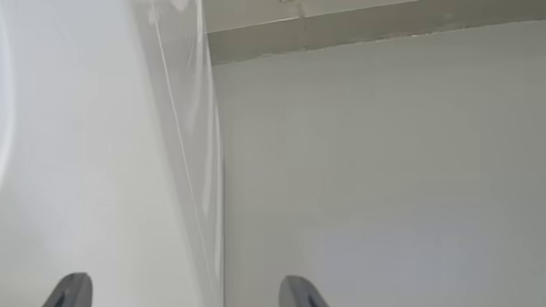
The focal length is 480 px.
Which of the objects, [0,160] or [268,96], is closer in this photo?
[0,160]

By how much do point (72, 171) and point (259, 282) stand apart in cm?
33.1

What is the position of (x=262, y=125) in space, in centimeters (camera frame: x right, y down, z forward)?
(-1.9, -4.6, 82.5)

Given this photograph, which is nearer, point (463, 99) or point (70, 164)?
point (70, 164)

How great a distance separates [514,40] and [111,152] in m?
0.89

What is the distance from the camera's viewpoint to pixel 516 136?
2.471 ft

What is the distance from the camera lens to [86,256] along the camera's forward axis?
331 millimetres

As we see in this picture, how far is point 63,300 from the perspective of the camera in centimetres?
8.4

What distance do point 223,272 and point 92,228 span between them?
27.5cm

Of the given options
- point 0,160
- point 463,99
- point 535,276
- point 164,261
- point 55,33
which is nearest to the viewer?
point 55,33

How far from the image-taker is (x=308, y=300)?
0.10 m

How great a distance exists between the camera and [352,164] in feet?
2.39

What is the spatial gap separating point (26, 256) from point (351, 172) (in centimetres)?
48.5

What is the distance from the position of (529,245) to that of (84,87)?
1.732 ft

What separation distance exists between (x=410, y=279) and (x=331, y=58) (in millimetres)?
535

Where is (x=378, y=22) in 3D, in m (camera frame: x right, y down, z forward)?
(0.191, -0.245, 1.008)

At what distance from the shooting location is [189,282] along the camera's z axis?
35.5cm

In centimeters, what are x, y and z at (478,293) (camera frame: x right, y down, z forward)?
(21.1, 14.8, 54.0)

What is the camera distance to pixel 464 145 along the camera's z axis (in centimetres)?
74.5

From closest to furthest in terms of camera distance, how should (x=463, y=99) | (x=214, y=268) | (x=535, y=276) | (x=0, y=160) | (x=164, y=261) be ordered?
(x=0, y=160) → (x=164, y=261) → (x=214, y=268) → (x=535, y=276) → (x=463, y=99)

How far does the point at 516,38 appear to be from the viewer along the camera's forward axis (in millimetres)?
982

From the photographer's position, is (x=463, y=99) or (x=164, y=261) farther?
(x=463, y=99)

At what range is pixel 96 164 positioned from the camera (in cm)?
28.3
